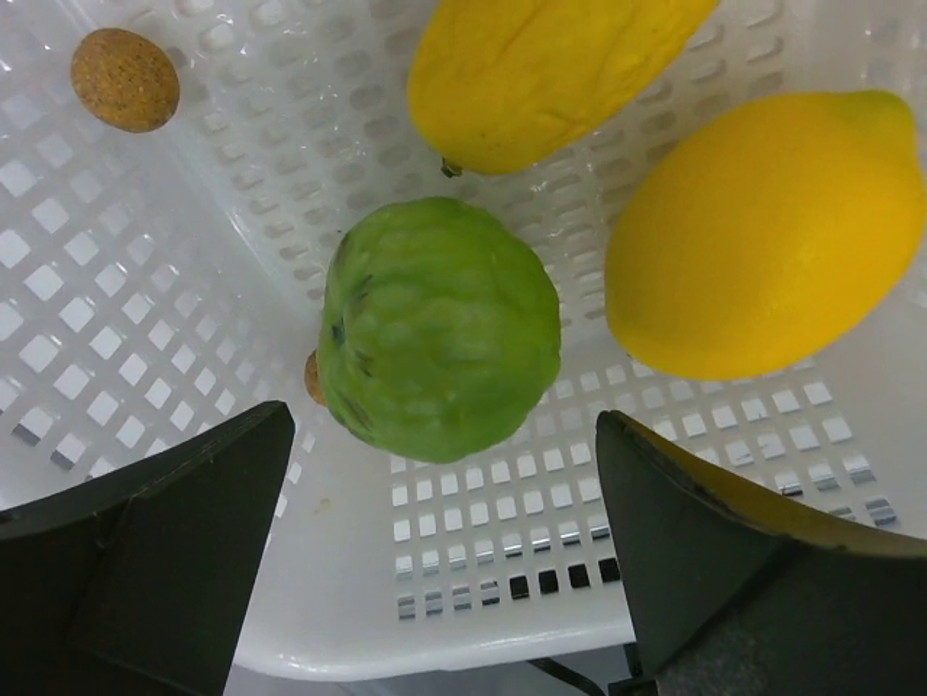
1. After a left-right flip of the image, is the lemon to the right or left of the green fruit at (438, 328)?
Left
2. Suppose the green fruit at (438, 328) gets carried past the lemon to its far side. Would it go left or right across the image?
Right
